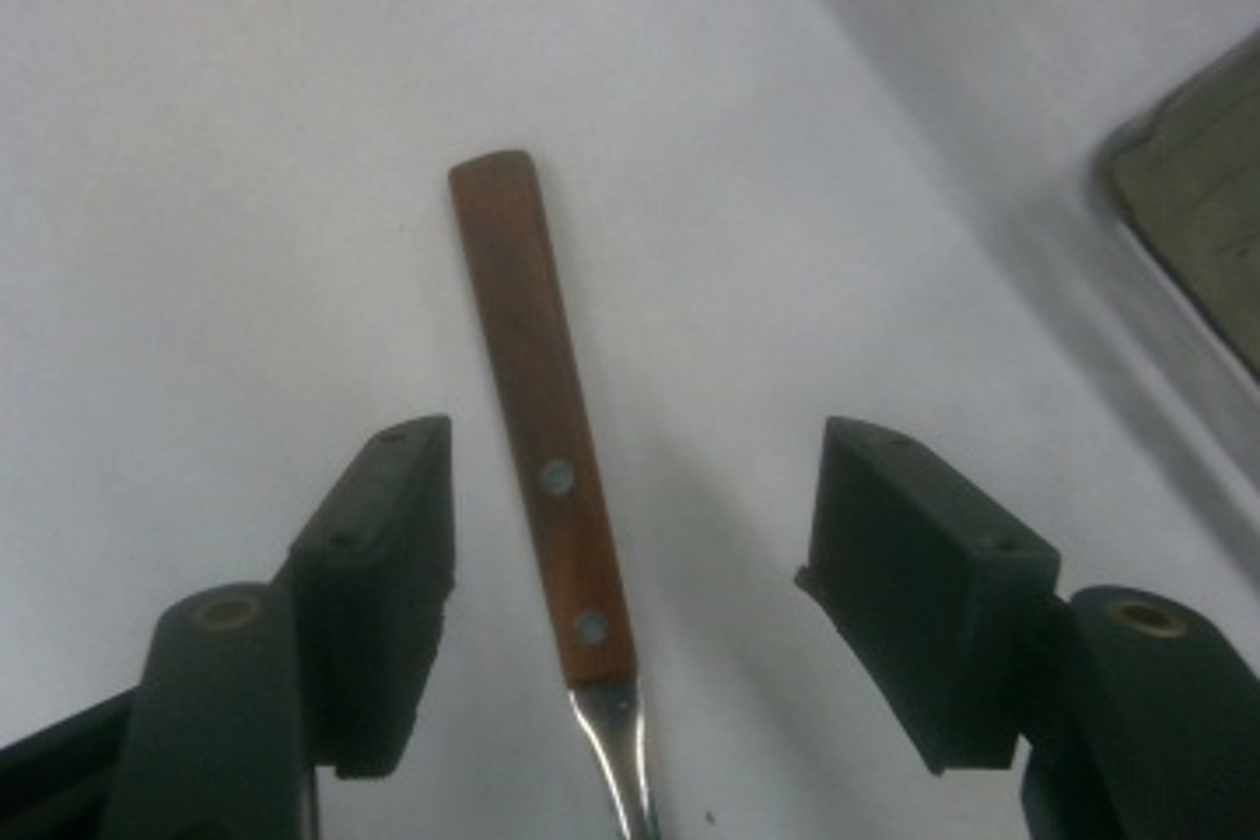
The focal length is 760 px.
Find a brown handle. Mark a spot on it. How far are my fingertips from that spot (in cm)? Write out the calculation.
Where the fingertips would meet: at (626, 464), depth ~ 11.2 cm
Brown handle: at (498, 194), depth ~ 14.4 cm
Forward = object depth - fingertip depth = 14.4 - 11.2 = 3.2 cm
Right of the fingertips ~ -2.2 cm
Down from the fingertips ~ -4.9 cm
Straight-line distance = sqrt(forward**2 + right**2 + down**2) = sqrt(3.2**2 + (-2.2)**2 + (-4.9)**2) = 6.3 cm
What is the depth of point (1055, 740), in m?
0.064
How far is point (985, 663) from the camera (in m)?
0.070
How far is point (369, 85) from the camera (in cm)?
15.5
